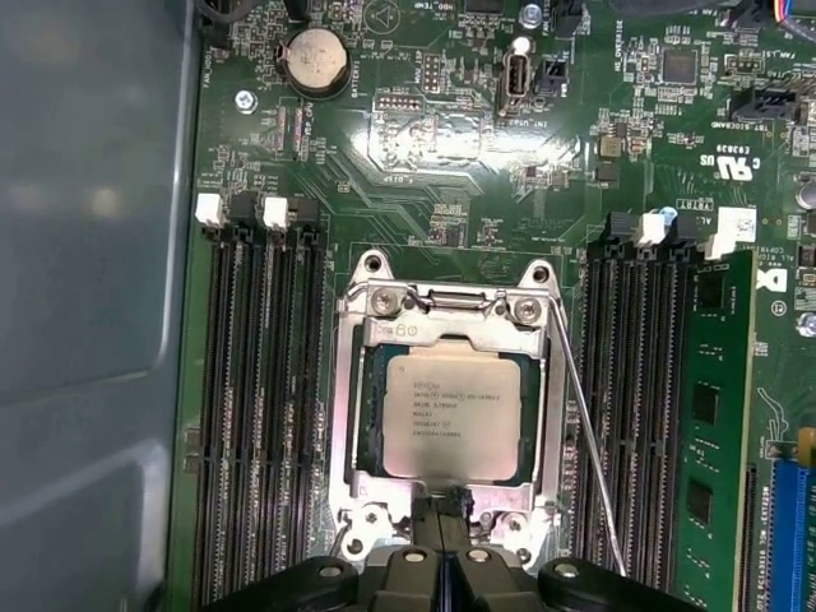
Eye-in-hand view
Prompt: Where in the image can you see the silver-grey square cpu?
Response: (x=453, y=413)

